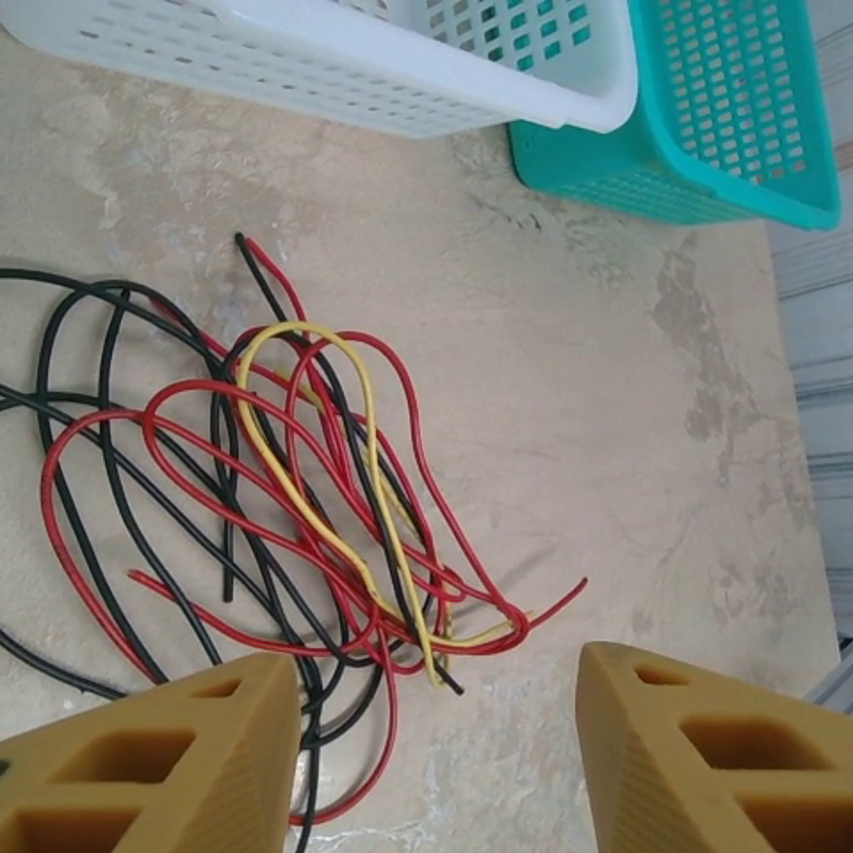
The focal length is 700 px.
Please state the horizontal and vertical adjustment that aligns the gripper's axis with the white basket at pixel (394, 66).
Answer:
Left 1.1 centimetres, up 7.7 centimetres
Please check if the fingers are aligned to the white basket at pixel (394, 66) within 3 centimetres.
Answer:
No
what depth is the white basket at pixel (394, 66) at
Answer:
20.6 centimetres
